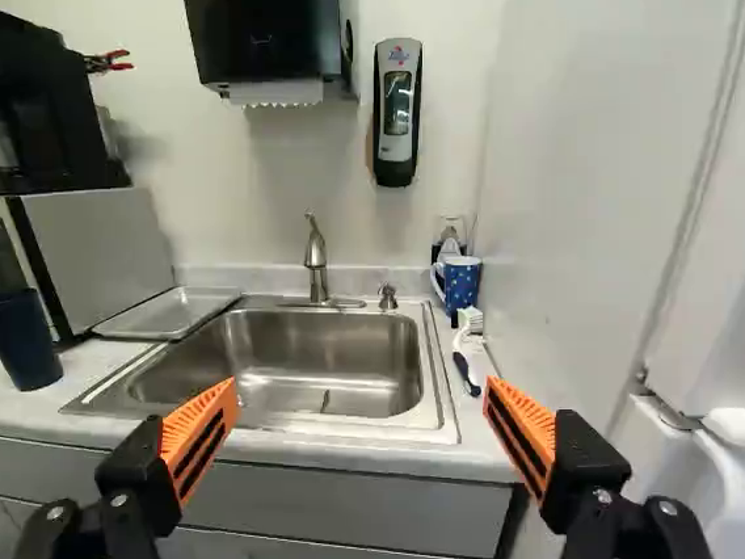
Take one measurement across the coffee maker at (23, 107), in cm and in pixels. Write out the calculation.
Physical span ≈ 33.0 cm
Endpoints: (18, 19), (29, 193)
Span in the image = √((29 − 18)² + (193 − 19)²) = 174 px
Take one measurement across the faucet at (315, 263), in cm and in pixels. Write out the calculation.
Physical span ≈ 23.1 cm
Endpoints: (314, 215), (317, 302)
Span in the image = √((317 − 314)² + (302 − 215)²) = 87 px
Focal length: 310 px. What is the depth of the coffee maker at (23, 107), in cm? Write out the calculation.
Depth = focal length × physical span / span in the image = 310 × 33.0 / 174 = 58.8 cm
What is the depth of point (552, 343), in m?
0.38
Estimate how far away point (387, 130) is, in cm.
72.6
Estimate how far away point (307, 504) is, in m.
0.47
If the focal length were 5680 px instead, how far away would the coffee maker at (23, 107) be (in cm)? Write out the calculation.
Depth = focal length × physical span / span in the image = 5680 × 33.0 / 174 = 1077.2 cm
